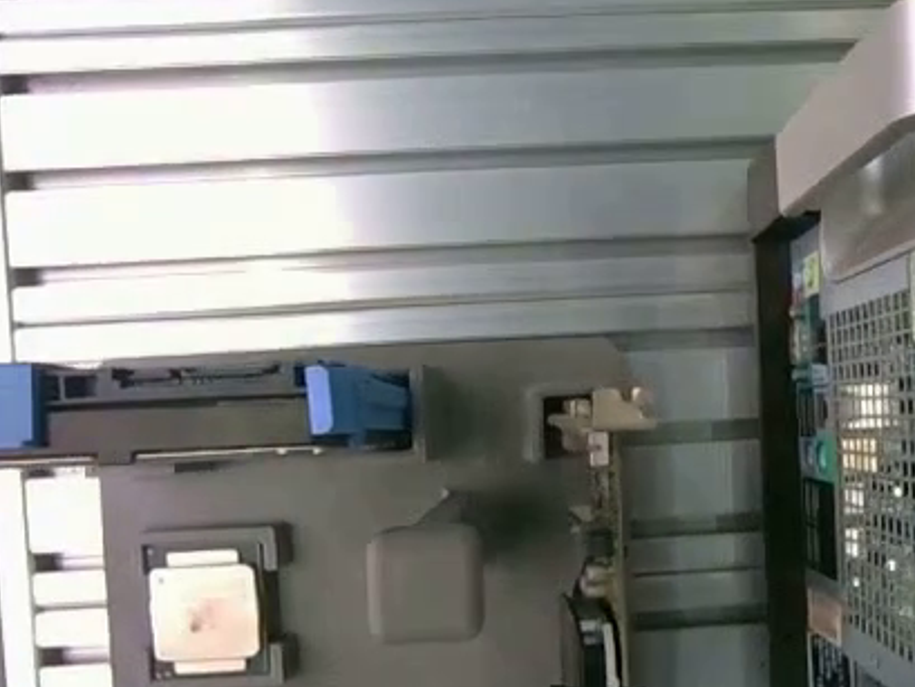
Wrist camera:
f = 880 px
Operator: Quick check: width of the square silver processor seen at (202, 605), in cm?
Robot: Around 4.3 cm
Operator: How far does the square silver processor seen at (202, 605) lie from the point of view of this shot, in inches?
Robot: Around 13.8 in
